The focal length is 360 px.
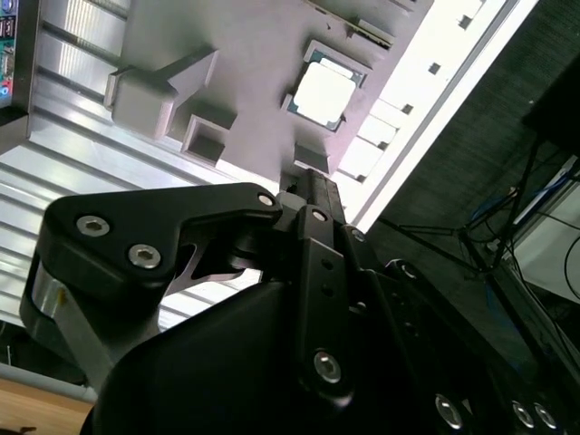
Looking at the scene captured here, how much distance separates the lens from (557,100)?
111.1 centimetres

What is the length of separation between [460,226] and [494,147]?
0.323 m

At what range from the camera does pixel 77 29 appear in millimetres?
302

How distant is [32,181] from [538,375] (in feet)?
7.516

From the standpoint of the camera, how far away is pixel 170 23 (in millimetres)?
293

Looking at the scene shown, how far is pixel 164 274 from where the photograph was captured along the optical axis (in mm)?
75

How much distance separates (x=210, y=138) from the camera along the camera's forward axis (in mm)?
341

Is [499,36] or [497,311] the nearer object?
[499,36]

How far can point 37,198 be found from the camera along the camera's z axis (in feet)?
1.282

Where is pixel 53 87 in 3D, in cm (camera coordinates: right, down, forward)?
(-21.8, -11.8, 32.8)

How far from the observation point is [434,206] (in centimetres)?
133.6

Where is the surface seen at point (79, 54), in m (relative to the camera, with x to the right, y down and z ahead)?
(-0.185, -0.141, 0.313)

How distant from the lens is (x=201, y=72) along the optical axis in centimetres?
28.0

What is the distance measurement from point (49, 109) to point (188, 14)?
167mm

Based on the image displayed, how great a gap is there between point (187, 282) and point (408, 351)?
6.4 cm

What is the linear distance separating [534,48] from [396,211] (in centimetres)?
65.0

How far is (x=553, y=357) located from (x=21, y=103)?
128.5cm

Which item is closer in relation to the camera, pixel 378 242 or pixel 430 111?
pixel 430 111

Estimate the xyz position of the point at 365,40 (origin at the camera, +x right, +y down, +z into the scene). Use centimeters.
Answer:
(5.8, -13.3, 27.2)

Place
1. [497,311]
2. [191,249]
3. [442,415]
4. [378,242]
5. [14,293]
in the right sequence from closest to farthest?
[442,415] → [191,249] → [14,293] → [378,242] → [497,311]

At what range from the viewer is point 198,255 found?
10.5 centimetres

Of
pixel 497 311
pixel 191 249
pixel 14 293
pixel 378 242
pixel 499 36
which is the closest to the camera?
pixel 191 249

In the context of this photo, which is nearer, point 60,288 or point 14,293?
point 60,288
